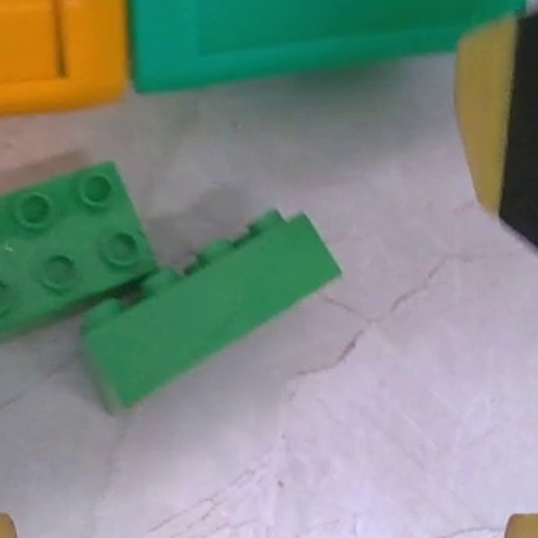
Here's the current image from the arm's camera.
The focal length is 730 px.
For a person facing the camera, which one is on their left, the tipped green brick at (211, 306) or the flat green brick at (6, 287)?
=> The tipped green brick.
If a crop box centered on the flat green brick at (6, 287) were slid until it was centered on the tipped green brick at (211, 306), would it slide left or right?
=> Right.
